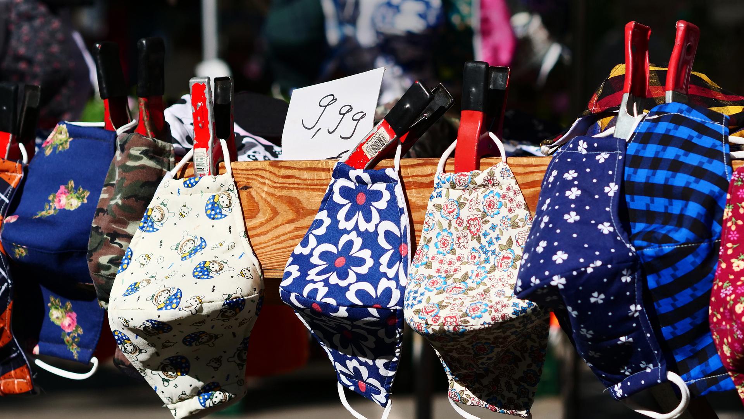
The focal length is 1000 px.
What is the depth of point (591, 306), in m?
0.652
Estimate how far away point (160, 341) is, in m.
0.793
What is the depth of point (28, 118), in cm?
95.3
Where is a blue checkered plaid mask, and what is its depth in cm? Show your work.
Position in the image: (680, 228)
Edges: (673, 103), (693, 393)
Size in pixels = √((693 − 673)² + (393 − 103)²) = 291 px
Actual size ≈ 19.3 cm
Depth = focal length × actual size ÷ size in pixels = 1000 × 19.3 ÷ 291 = 66.3 cm
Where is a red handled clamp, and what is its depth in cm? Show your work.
Position in the image: (633, 77)
Edges: (626, 139), (641, 24)
Size in pixels = √((641 − 626)² + (139 − 24)²) = 116 px
Actual size ≈ 8.2 cm
Depth = focal length × actual size ÷ size in pixels = 1000 × 8.2 ÷ 116 = 70.7 cm
